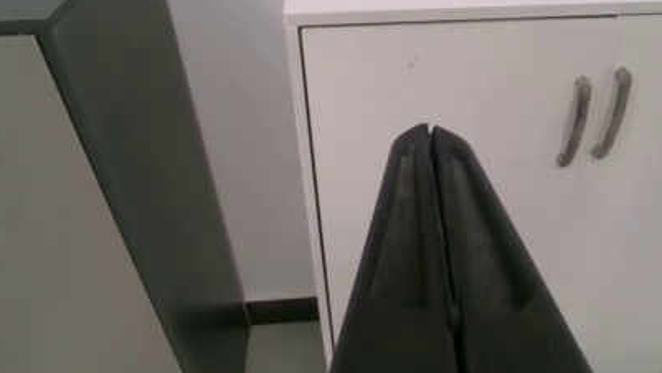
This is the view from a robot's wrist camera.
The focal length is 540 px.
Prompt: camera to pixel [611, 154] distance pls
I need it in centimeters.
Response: Close to 46.0 cm.

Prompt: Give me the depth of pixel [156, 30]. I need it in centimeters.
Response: About 60.6 cm.

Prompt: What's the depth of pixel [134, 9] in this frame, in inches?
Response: The camera is 21.6 in from pixel [134, 9].

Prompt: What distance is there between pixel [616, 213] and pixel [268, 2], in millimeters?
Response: I get 454 mm.

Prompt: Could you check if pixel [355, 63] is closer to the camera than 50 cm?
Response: yep

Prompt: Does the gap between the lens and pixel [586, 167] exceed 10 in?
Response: yep

